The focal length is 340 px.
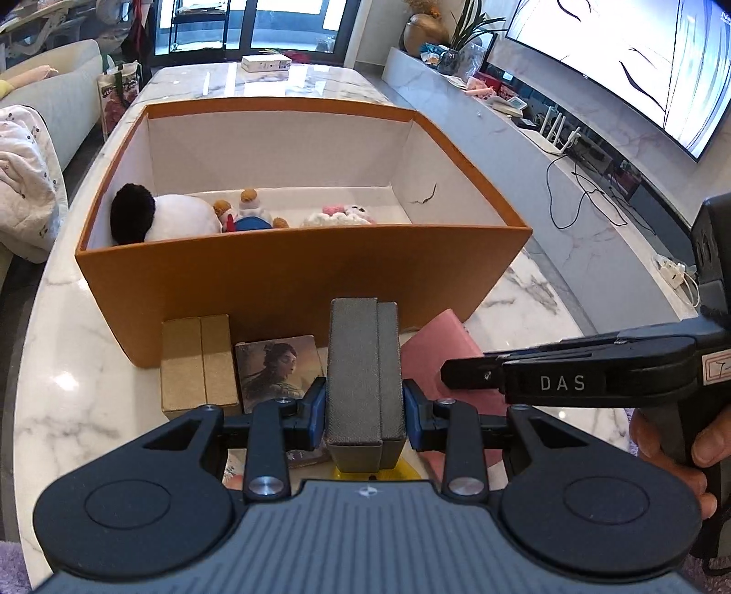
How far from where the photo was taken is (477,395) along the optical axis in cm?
18.3

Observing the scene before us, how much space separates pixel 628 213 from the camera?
107.9cm

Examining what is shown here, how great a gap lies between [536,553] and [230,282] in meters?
0.177

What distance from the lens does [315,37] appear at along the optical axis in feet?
7.318

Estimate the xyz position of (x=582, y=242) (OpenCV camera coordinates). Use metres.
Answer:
(0.777, -0.229, 1.041)

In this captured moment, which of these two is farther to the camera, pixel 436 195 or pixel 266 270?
pixel 436 195

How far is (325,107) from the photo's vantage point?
0.307 meters

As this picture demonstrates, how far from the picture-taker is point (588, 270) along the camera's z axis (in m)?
1.034

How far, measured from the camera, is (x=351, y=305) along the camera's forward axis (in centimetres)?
16.1

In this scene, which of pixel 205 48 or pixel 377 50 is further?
pixel 377 50

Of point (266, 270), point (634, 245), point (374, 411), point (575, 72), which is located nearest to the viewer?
point (374, 411)

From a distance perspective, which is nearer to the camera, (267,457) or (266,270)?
(267,457)

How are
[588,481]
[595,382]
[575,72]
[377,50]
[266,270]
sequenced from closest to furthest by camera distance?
1. [588,481]
2. [595,382]
3. [266,270]
4. [575,72]
5. [377,50]

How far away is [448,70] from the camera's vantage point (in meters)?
1.683

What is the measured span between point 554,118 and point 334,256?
159.8 centimetres

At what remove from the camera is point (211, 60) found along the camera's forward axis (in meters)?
1.826

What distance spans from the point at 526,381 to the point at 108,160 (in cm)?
54.3

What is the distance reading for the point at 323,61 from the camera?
2321mm

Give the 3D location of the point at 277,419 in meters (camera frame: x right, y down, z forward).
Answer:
(-0.025, 0.031, 0.089)

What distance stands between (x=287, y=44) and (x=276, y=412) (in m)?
3.131

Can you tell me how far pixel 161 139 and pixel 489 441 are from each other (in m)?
0.361

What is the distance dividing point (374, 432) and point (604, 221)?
46.98 inches

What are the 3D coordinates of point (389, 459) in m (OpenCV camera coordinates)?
(0.010, 0.068, 0.140)
